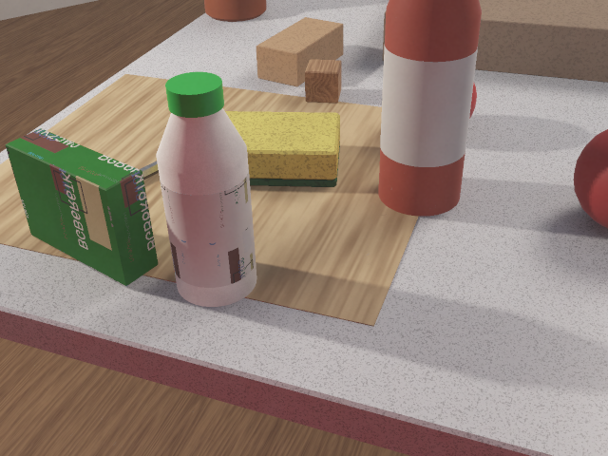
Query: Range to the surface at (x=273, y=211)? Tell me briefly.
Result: Approximately 20.7 in.
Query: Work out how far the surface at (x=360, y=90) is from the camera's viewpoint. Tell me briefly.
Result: Roughly 27.4 in.
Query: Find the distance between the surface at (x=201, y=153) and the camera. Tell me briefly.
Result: About 15.2 in.
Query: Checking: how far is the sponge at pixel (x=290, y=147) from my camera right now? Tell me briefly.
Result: The depth is 21.3 in.
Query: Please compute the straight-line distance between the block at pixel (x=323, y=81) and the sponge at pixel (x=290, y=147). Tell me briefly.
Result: Roughly 5.7 in in a straight line.
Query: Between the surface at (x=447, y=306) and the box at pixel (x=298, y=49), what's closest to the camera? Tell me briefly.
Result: The surface at (x=447, y=306), by the look of it.
